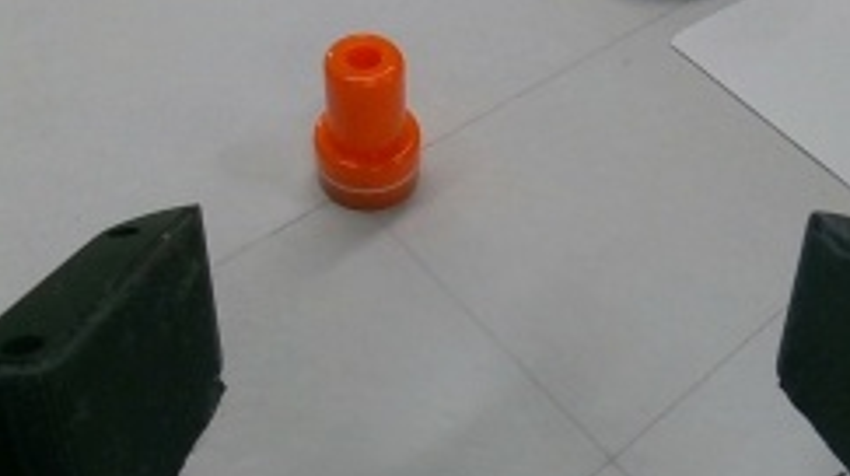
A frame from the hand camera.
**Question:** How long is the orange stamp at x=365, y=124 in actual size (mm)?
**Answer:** Roughly 40 millimetres

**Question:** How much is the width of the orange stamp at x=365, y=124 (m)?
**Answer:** Roughly 0.024 metres

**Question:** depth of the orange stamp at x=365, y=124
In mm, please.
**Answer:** Roughly 170 millimetres

